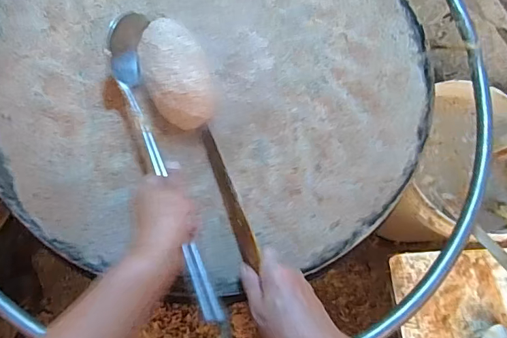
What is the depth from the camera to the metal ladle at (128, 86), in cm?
49.5
